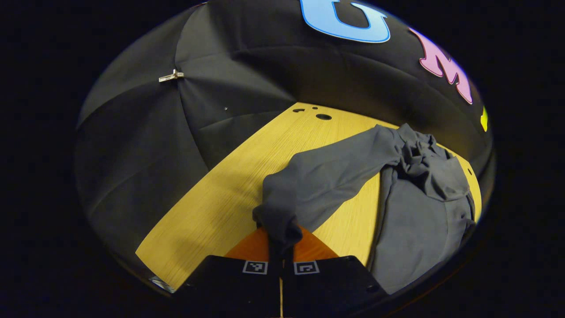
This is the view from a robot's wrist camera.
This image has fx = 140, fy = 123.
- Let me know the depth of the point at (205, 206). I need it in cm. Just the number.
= 18.1
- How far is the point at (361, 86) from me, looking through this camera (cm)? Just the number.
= 36.3
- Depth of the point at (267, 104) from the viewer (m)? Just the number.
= 0.550
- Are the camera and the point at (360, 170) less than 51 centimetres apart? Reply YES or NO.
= YES
